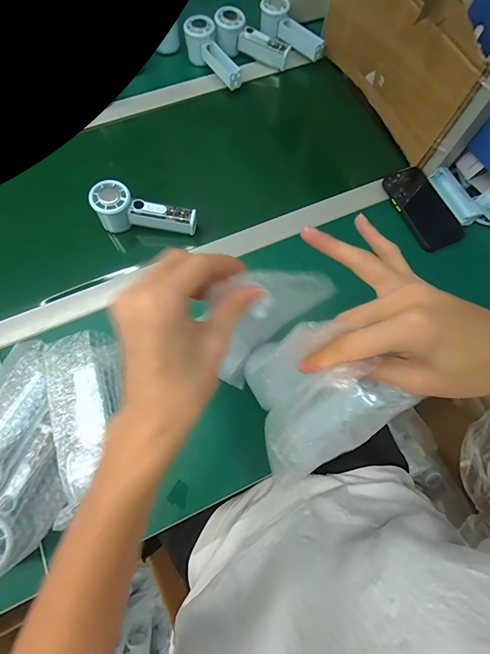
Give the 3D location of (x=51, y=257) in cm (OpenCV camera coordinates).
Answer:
(-44.2, -15.9, 76.0)

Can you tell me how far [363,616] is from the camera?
25.8 centimetres

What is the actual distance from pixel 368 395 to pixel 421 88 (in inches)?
20.37

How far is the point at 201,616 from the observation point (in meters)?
0.343

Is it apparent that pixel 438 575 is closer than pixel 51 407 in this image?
Yes

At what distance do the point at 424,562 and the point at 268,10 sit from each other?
0.868 metres

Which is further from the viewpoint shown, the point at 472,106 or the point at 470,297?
the point at 470,297

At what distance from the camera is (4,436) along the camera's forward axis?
1.204ft

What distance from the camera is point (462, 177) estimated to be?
0.574 metres

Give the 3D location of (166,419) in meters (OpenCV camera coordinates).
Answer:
(-0.048, 0.055, 0.206)

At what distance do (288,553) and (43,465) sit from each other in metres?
0.289

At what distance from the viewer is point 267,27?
25.15 inches

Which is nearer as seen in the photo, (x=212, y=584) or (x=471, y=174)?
(x=212, y=584)

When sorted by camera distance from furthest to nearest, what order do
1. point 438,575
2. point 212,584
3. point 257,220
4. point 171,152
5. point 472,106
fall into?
1. point 257,220
2. point 171,152
3. point 472,106
4. point 212,584
5. point 438,575

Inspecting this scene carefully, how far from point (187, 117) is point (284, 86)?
213mm

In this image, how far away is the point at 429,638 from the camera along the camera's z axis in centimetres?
21.7

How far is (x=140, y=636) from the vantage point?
0.704m

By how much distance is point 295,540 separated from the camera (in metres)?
0.372

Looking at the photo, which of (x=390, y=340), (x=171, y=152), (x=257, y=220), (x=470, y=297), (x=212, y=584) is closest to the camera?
(x=390, y=340)

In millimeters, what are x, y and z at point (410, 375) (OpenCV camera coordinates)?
(109, 32, 227)

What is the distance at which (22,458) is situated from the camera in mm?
379

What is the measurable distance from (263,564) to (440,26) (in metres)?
0.694

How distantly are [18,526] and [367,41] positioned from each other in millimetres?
857
